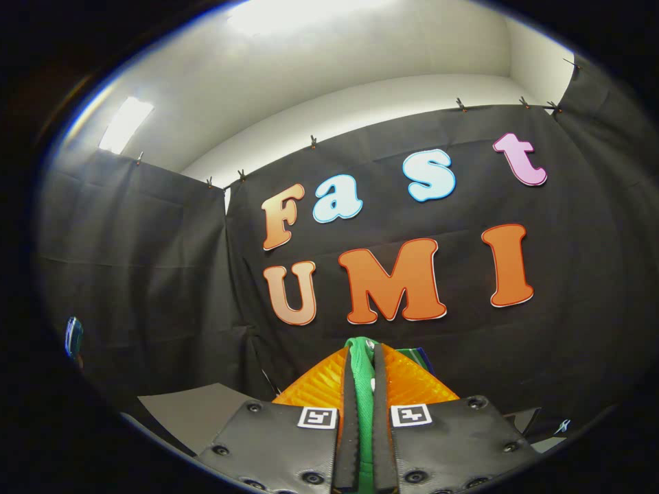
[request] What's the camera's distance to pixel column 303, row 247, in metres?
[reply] 1.00
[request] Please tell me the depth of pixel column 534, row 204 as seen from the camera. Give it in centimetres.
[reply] 53
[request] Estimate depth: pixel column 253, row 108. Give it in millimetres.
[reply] 1709
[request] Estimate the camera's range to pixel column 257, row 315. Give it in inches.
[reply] 43
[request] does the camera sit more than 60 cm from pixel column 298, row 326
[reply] Yes
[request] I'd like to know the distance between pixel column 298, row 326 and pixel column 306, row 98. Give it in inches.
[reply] 88
